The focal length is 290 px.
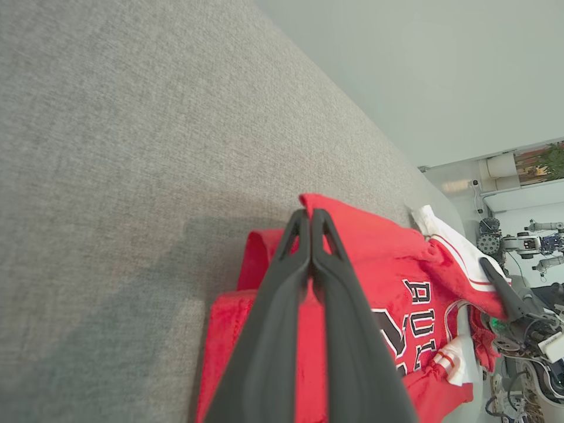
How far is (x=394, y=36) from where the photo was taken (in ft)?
1.66

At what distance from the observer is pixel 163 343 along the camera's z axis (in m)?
0.11

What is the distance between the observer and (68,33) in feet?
0.34

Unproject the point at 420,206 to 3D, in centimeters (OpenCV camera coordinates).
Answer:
(19.6, -0.7, 39.2)

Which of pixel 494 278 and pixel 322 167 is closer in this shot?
pixel 322 167

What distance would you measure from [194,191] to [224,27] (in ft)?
0.35

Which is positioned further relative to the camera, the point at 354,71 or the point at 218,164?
the point at 354,71

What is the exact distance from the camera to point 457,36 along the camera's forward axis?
493 mm

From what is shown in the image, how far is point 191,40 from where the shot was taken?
0.472 feet

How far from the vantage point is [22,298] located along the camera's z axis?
3.27 inches

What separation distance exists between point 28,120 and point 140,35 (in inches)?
2.39

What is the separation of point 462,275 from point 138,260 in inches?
13.14

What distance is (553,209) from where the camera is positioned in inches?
103.17

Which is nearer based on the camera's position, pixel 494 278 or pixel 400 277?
pixel 400 277

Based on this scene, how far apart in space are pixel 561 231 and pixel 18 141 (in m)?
3.25

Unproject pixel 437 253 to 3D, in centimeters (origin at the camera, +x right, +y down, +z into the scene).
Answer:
(17.1, 4.6, 30.5)

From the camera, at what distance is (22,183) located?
0.09 m
